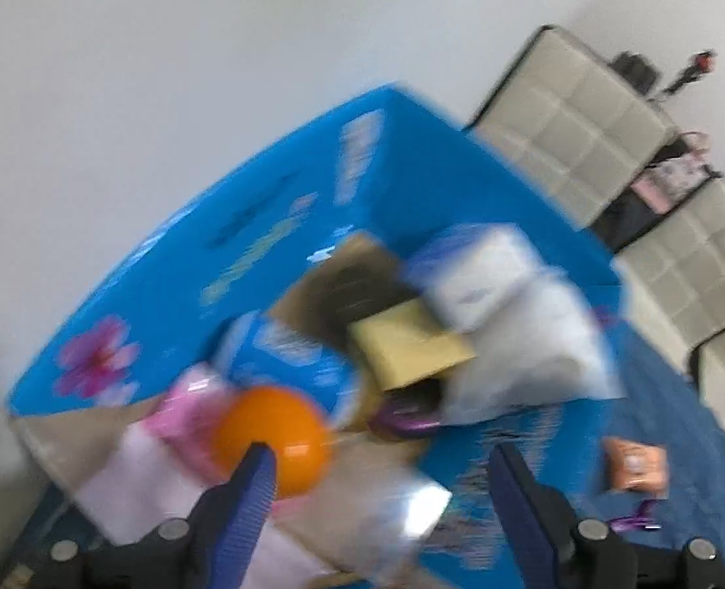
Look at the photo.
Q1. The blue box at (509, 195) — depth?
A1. That's 30.4 centimetres.

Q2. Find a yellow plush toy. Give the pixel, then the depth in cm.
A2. No yellow plush toy in view, so I can't say.

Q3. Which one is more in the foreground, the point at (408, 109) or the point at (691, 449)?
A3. The nearer one is the point at (408, 109).

